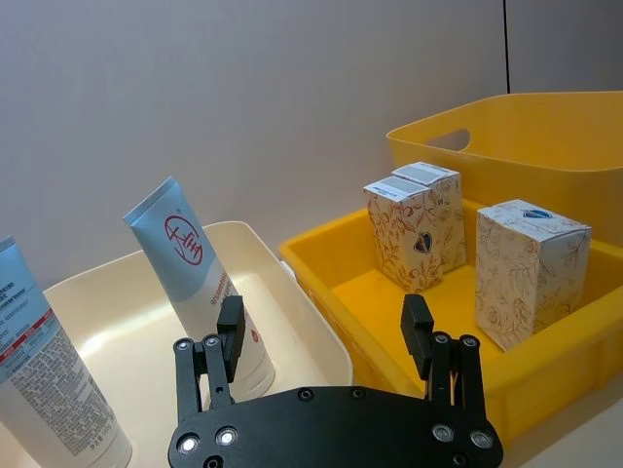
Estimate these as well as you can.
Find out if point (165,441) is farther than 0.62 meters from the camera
Nope.
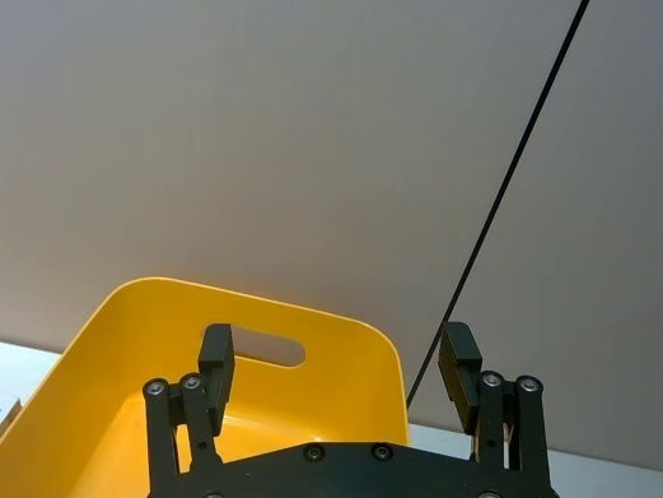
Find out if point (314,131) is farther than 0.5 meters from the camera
Nope.
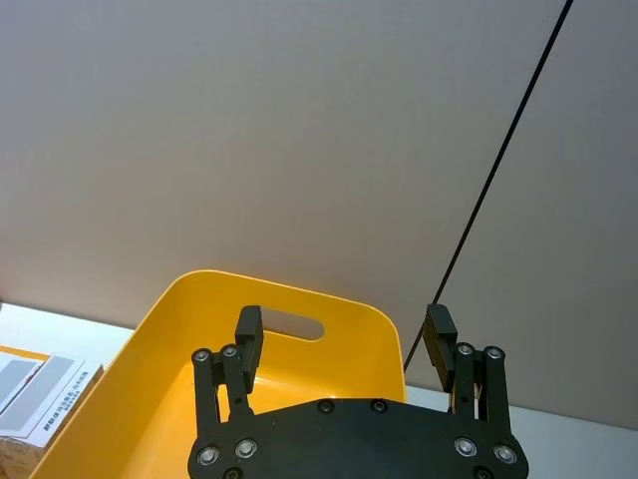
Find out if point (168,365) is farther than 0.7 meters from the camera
Nope.
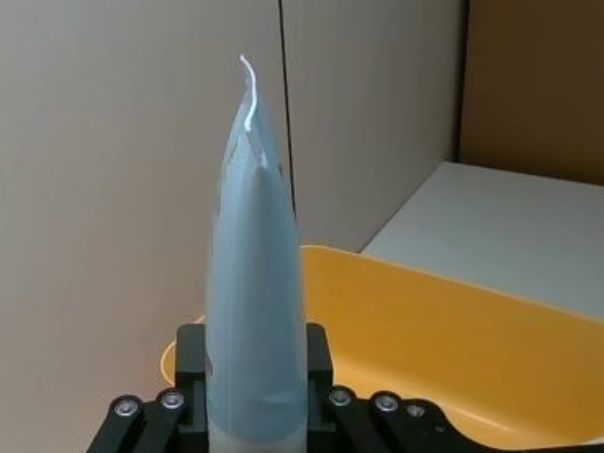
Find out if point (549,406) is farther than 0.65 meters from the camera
Nope.
